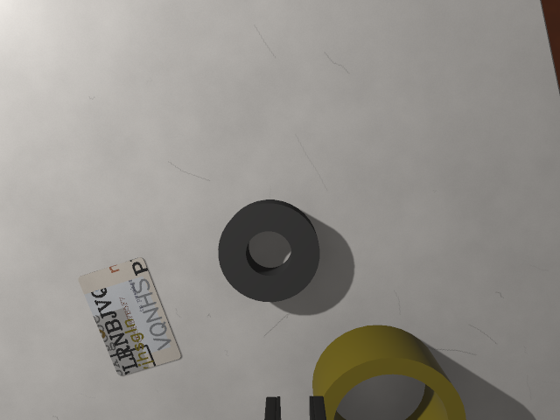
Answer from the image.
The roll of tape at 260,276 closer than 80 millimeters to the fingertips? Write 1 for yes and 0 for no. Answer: 0
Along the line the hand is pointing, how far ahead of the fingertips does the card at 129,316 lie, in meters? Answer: About 0.132 meters.
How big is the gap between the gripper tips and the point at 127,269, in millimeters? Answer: 183 millimeters, roughly.
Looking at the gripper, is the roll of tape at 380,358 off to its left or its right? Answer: For the roll of tape at 380,358, it's right.
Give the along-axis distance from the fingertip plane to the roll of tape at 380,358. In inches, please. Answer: 3.2 inches along the approach axis.
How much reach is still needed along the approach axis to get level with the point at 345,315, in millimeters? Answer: I'd say 131 millimeters.
